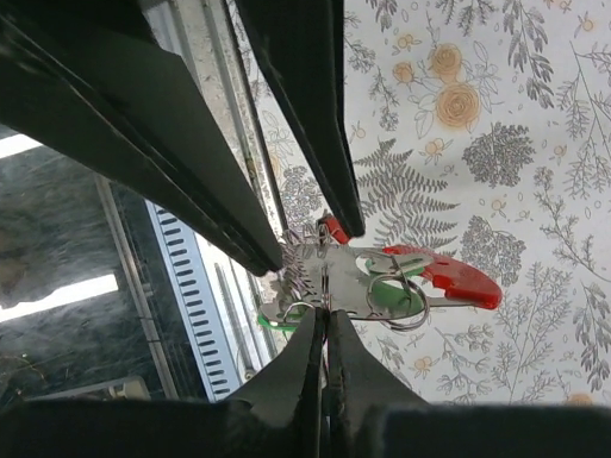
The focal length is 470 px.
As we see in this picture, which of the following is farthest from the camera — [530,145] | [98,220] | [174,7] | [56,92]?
[98,220]

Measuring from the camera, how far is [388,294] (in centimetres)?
15.5

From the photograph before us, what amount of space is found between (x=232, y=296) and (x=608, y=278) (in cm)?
36.5

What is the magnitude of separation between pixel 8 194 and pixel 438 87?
44.8 cm

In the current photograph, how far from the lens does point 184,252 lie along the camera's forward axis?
48.1cm

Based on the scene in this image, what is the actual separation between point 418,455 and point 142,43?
0.110 m

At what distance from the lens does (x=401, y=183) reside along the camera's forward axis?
0.439 metres

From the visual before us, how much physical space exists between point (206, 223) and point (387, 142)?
13.68 inches

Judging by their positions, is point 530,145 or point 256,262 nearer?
point 256,262

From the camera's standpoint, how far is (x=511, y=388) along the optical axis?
1.470 feet

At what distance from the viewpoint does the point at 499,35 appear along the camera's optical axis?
16.10 inches

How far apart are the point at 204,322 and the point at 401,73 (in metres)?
0.314

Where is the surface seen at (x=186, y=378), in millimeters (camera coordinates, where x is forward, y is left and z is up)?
(502, 128, -162)

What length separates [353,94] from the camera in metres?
0.435

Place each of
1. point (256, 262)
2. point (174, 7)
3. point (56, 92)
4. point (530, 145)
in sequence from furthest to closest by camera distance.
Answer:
point (174, 7), point (530, 145), point (256, 262), point (56, 92)

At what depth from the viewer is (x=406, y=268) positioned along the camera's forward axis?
0.548 ft

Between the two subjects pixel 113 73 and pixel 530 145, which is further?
pixel 530 145

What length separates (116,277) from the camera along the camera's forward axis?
0.497 metres

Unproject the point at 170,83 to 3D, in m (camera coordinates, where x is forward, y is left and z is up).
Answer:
(0.118, 0.033, 0.036)

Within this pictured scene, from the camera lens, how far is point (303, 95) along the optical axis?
92mm

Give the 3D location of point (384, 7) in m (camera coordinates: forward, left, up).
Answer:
(0.421, -0.070, 0.197)

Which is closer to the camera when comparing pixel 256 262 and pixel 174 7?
pixel 256 262

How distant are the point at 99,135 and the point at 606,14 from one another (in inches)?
17.97
